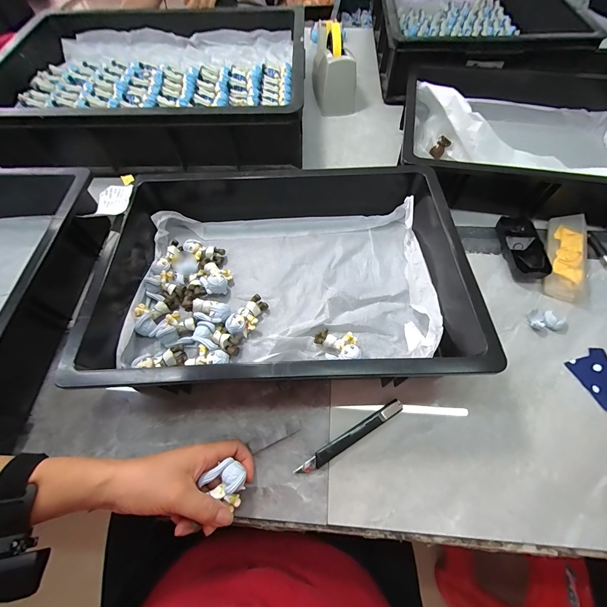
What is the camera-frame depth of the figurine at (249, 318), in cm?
39.3
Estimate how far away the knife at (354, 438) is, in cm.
33.2
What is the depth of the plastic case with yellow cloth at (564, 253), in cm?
42.8
